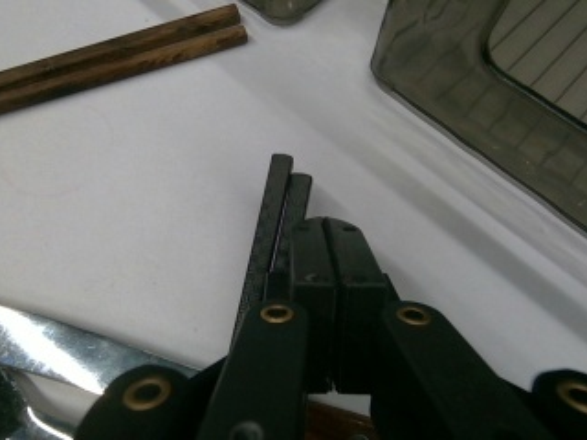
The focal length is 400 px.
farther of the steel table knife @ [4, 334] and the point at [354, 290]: the steel table knife @ [4, 334]
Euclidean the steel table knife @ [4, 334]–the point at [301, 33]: 147 mm
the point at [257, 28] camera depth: 163 mm
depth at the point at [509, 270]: 124 mm
